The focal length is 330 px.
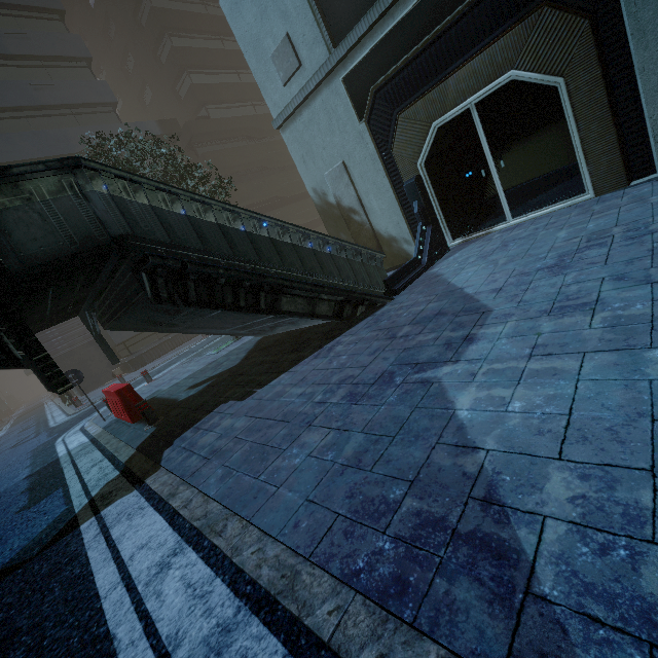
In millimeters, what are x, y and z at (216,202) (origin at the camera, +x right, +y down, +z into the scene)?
(-1803, -2034, 5270)

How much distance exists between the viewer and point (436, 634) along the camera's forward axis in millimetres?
1509

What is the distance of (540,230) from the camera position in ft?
22.8

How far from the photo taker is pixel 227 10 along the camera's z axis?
10.7 m

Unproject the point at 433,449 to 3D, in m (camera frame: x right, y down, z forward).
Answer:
(0.82, 0.95, 2.58)

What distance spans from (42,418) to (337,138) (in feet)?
81.3

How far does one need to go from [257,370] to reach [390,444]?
191 inches

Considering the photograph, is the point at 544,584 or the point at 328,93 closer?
the point at 544,584

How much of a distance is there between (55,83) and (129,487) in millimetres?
28391

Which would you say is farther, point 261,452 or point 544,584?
point 261,452

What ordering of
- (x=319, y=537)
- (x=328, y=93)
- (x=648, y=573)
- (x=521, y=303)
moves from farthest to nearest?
(x=328, y=93) > (x=521, y=303) > (x=319, y=537) > (x=648, y=573)

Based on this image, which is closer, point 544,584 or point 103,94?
point 544,584

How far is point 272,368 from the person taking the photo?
6816 mm

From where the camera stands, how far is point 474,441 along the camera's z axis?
2465 mm

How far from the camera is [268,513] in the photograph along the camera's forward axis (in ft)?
9.17

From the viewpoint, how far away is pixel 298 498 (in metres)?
2.80

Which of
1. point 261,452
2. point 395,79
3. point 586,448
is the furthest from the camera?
point 395,79

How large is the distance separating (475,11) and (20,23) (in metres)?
29.1

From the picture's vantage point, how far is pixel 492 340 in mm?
3691

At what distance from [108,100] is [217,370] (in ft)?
83.1

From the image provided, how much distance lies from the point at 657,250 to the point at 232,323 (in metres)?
7.42

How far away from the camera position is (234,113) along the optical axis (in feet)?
101

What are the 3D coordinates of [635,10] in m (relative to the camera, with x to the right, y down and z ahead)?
(5.42, -5.62, 5.81)
